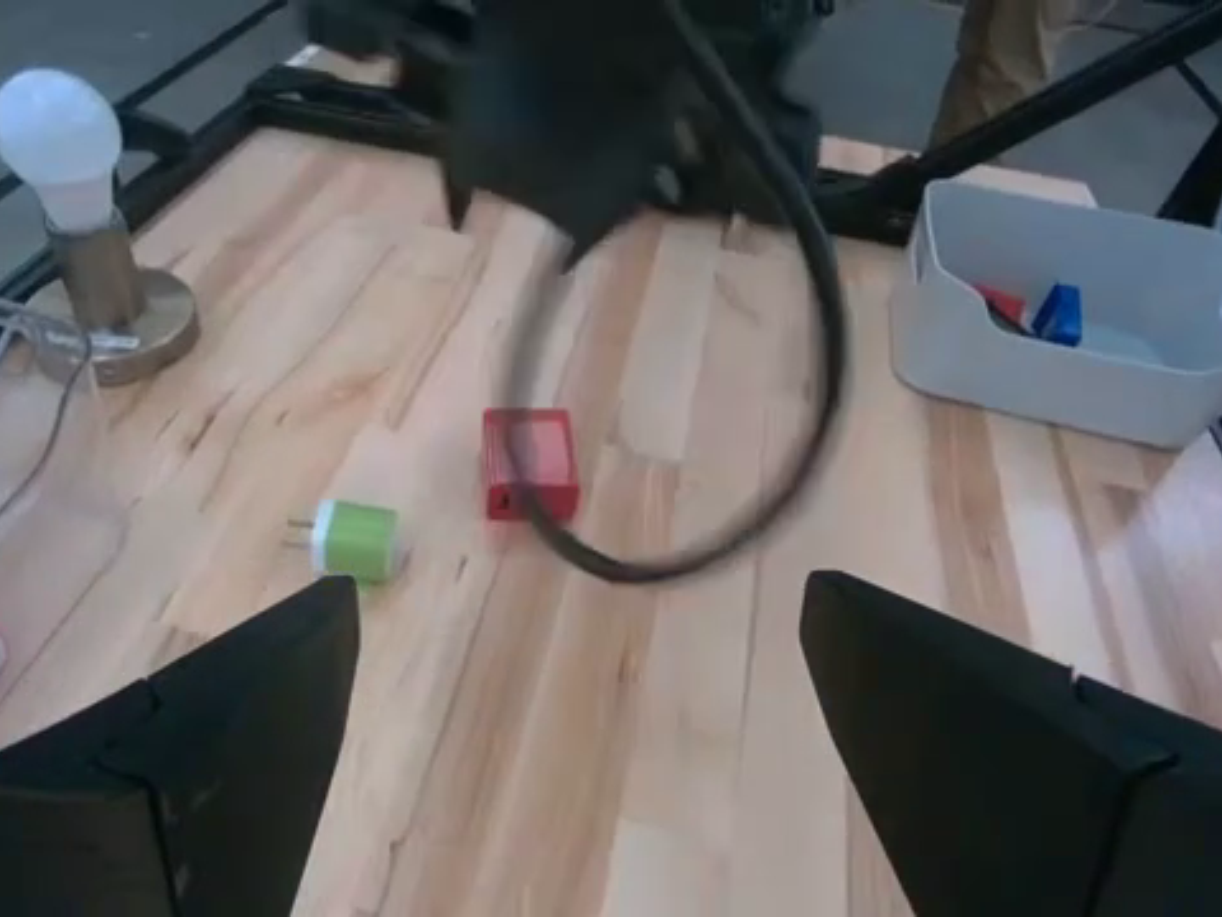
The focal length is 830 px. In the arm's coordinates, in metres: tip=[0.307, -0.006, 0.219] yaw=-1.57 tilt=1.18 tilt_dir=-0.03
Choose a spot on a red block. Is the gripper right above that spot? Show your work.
Red block: pixel (530, 464)
Where the gripper would land: below the image
Offset right in the image ≈ 0.011 m
Offset up in the image ≈ 0.248 m
Image right, in the arm's axes = (cos(yaw), sin(yaw)) = (cos(-1.57), sin(-1.57)) = (0.001, -1.000)
Image up, in the arm's axes = (-sin(yaw), cos(yaw)) = (1.000, 0.001)
Move = offset right * image right + offset up * image up = 0.011 * (0.001, -1.000) + 0.248 * (1.000, 0.001) = (0.248, -0.011) m
Target = tip + move = (0.307, -0.006) + (0.248, -0.011) = (0.555, -0.017) m
Length of the move = sqrt(0.248^2 + (-0.011)^2) = 0.248 m
Lined up (within 0.02 m)? 0.248 >= 0.02, so no
